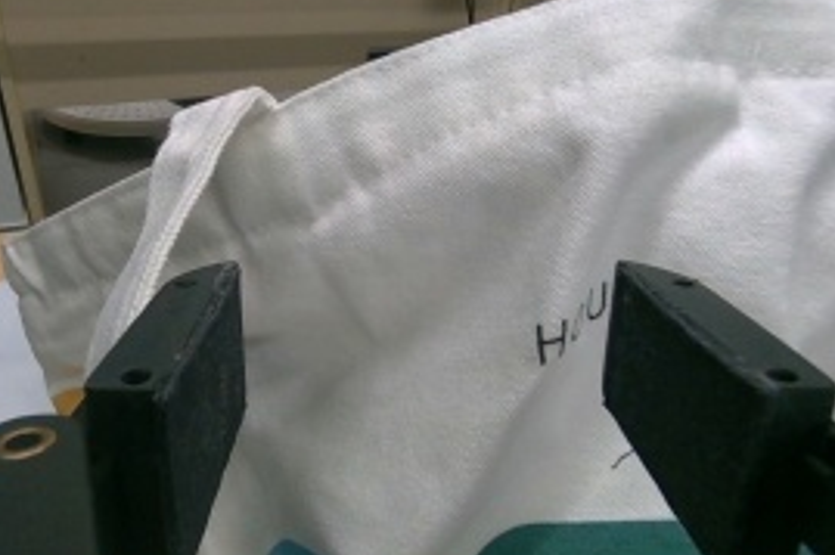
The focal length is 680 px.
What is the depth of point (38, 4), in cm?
127.0
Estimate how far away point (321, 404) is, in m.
0.183
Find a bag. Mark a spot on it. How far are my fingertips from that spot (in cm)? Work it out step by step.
Where the fingertips would meet: at (415, 317), depth ≈ 11.4 cm
Bag: at (637, 125), depth ≈ 14.9 cm
Forward = object depth − fingertip depth = 14.9 − 11.4 = 3.5 cm
Right of the fingertips ≈ 5.2 cm
Down from the fingertips ≈ -4.0 cm
Straight-line distance = √(forward² + right² + down²) = √(3.5² + 5.2² + (-4.0)²) = 7.4 cm
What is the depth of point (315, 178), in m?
0.166
